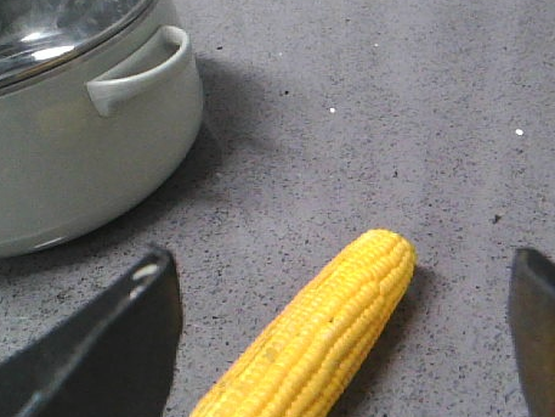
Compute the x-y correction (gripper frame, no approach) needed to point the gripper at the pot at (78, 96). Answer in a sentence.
Aligning the claw with the pot at (78, 96) in the tool frame takes 6.0 inches to the left and 1.3 inches down.
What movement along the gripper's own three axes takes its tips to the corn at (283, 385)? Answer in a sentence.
Seen from the gripper's frame, the fingertips reach the corn by moving 1.1 inches to the left, 5.2 inches down and 4.4 inches forward.
